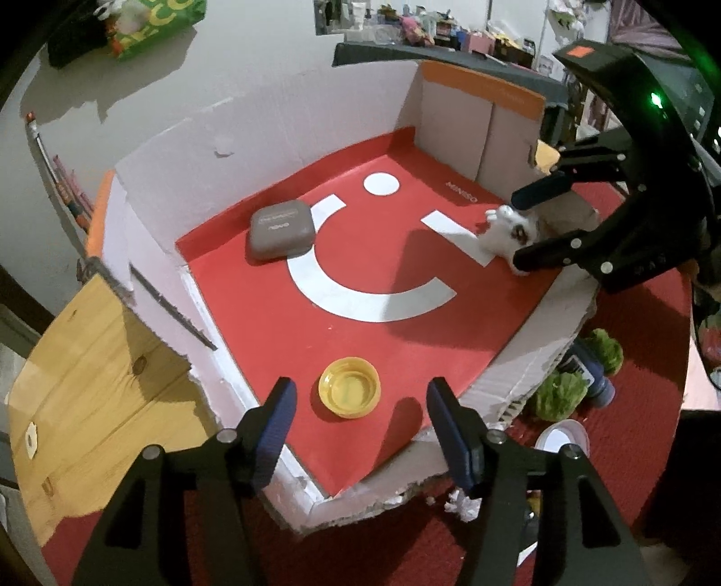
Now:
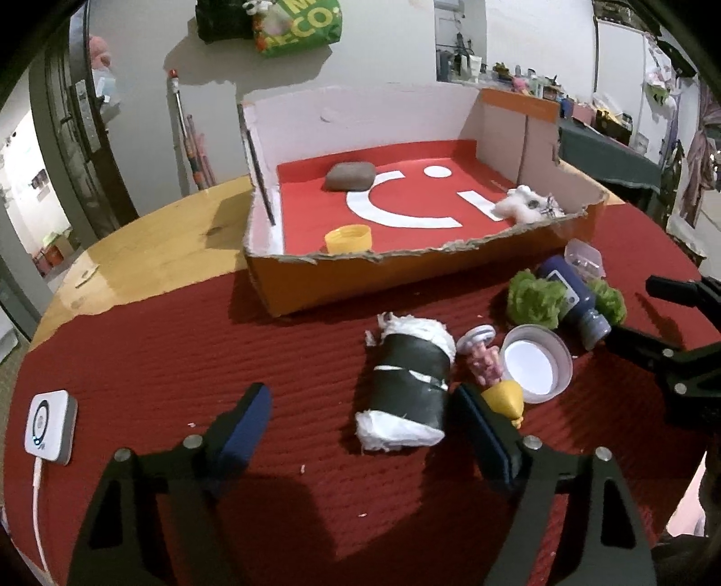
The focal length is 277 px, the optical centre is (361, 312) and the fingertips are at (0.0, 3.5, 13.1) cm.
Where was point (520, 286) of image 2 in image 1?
[548, 393]
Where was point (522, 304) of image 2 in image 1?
[551, 410]
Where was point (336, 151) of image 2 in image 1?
[249, 194]
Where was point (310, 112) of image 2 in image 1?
[198, 149]
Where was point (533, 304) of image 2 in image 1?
[560, 407]
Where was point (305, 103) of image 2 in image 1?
[188, 139]
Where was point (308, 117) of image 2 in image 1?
[198, 158]
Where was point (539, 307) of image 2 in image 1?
[566, 410]
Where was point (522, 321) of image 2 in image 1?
[550, 420]
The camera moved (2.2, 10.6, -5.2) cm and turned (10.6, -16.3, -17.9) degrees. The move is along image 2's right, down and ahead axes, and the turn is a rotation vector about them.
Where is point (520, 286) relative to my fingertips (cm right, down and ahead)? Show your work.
Match in image 1: (548, 393)
Lens distortion: too large to triangulate
Estimated depth ~ 12.7 cm
Right of the camera ~ 8.3 cm
Down from the camera ~ -1.3 cm
From the fingertips = (right, down, depth) - fingertips = (8.3, -1.3, 12.7) - (0.0, 3.5, 13.1) = (8.3, -4.8, -0.4) cm
Between the fingers? no
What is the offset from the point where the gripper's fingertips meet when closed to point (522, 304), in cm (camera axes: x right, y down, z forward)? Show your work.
Match in image 1: (551, 410)
Lens distortion: too large to triangulate
Estimated depth ~ 12.4 cm
Right of the camera ~ 8.2 cm
Down from the camera ~ -0.4 cm
From the fingertips = (right, down, depth) - fingertips = (8.2, -0.4, 12.4) - (0.0, 3.5, 13.1) = (8.2, -3.9, -0.7) cm
Between the fingers? no
